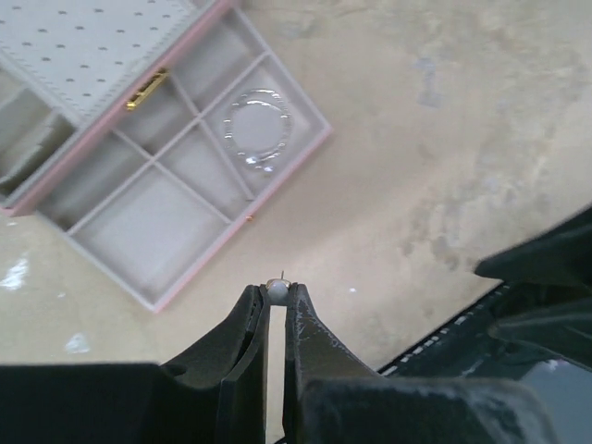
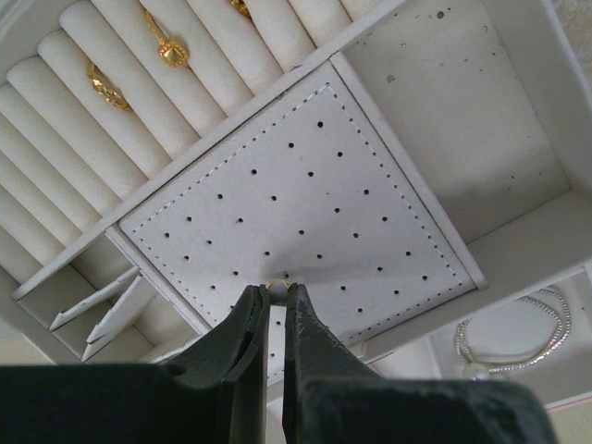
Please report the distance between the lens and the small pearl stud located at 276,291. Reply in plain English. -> It's roughly 5 inches from the lens.
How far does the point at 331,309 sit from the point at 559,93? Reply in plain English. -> The distance is about 4 inches.
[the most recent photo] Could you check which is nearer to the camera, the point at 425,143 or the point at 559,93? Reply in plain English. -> The point at 559,93 is closer to the camera.
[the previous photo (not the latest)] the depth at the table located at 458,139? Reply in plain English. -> Somewhere near 18 inches.
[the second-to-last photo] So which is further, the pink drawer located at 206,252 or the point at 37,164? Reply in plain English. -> The pink drawer located at 206,252 is further.
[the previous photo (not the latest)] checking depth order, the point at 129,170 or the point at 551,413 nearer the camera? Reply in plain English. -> The point at 129,170 is nearer.
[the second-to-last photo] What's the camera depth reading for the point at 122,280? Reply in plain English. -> 12 inches.
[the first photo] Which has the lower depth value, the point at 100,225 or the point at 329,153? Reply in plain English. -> The point at 100,225, I think.
